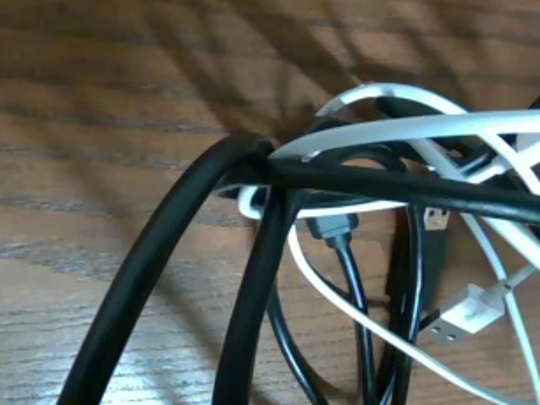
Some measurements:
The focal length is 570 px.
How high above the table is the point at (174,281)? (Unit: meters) About 0.000 m
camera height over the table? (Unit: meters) About 0.164 m
